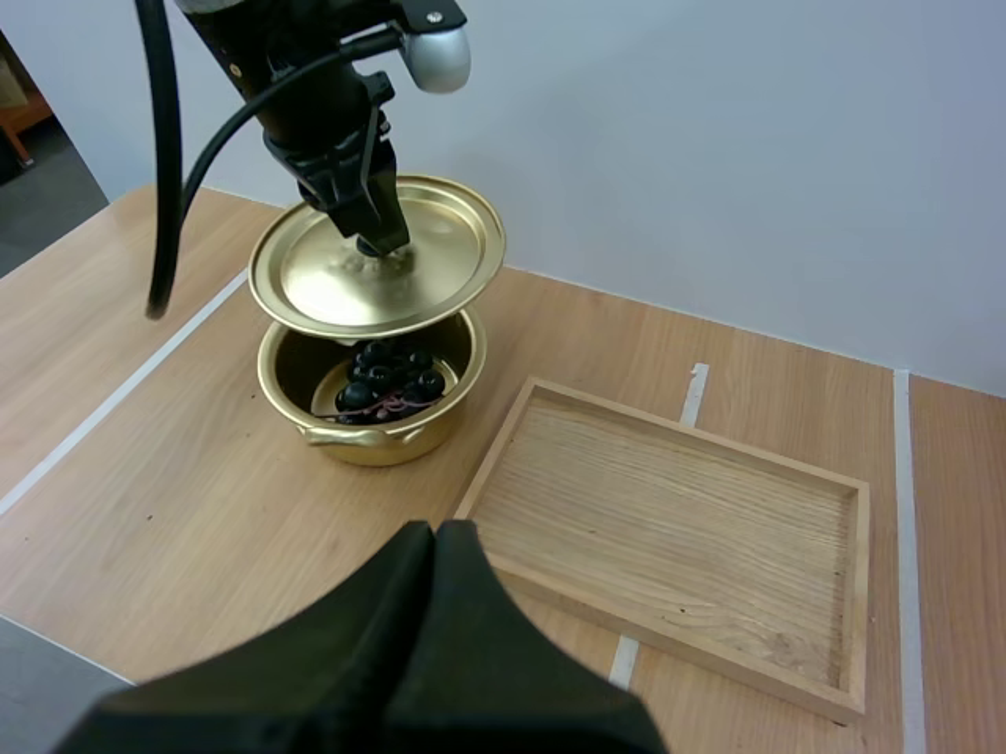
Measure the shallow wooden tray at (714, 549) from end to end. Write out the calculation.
Physical size ≈ 26.0 cm
Endpoints: (488, 455), (865, 608)
Apparent size = √((865 − 488)² + (608 − 455)²) = 407 px
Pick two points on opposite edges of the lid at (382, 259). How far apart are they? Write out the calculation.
Physical size ≈ 16.7 cm
Endpoints: (255, 296), (501, 225)
Apparent size = √((501 − 255)² + (296 − 225)²) = 256 px
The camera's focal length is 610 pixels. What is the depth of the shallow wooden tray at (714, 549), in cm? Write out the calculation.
Distance from the camera = focal length × physical size / apparent size = 610 × 26.0 / 407 = 39.0 cm
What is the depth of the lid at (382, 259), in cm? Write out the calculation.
Distance from the camera = focal length × physical size / apparent size = 610 × 16.7 / 256 = 39.8 cm
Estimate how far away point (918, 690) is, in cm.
36.4
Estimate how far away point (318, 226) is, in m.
0.431
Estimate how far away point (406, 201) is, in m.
0.444
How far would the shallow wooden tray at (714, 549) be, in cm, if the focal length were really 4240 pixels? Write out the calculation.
Distance from the camera = focal length × physical size / apparent size = 4240 × 26.0 / 407 = 270.9 cm
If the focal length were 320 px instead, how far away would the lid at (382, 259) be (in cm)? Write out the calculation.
Distance from the camera = focal length × physical size / apparent size = 320 × 16.7 / 256 = 20.9 cm
